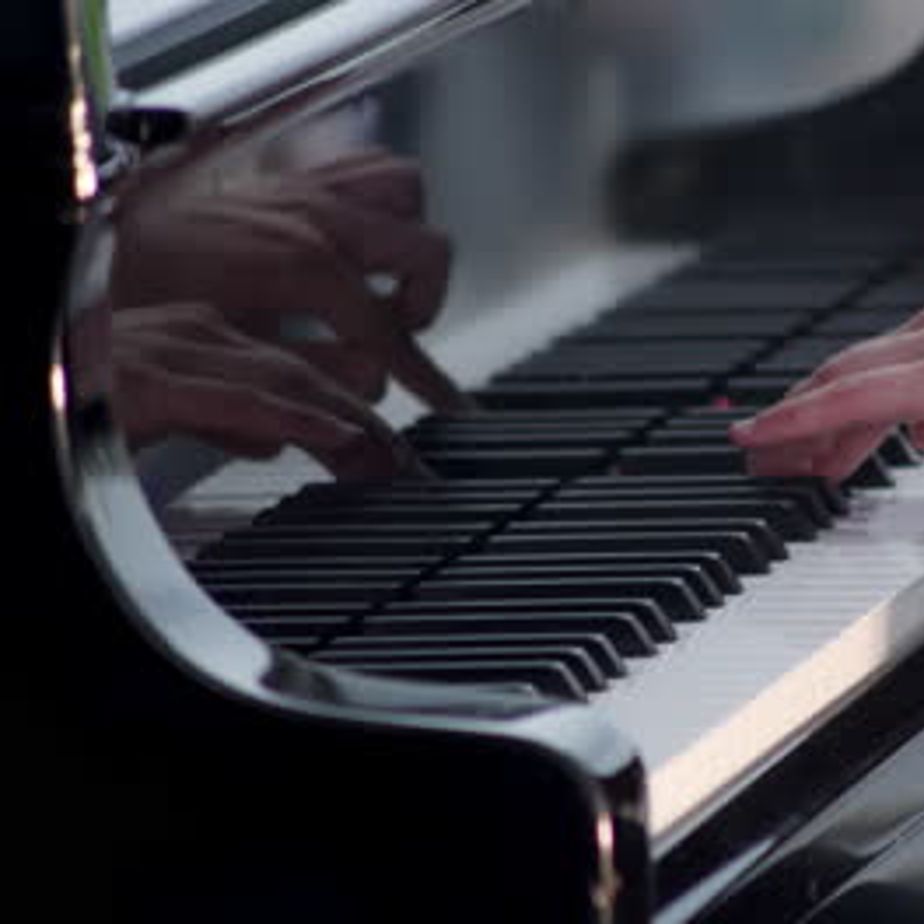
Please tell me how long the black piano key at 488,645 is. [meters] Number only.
0.09
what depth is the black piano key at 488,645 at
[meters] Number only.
1.44
